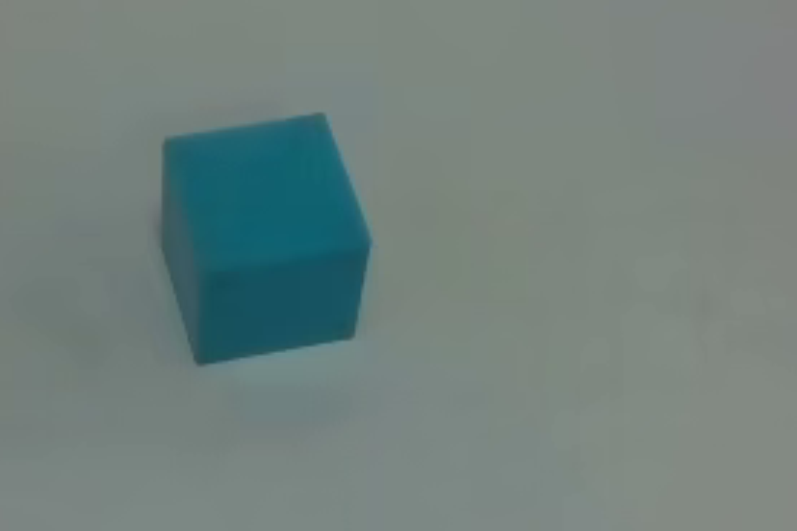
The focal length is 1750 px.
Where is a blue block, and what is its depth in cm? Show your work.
Position in the image: (264, 217)
Opposite edges: (246, 127), (285, 346)
Size in pixels = sqrt((285 - 246)^2 + (346 - 127)^2) = 222 px
True size ≈ 5.4 cm
Depth = focal length * true size / size in pixels = 1750 * 5.4 / 222 = 42.6 cm
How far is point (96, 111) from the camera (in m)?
0.476
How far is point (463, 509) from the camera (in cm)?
41.1
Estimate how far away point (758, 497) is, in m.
0.420
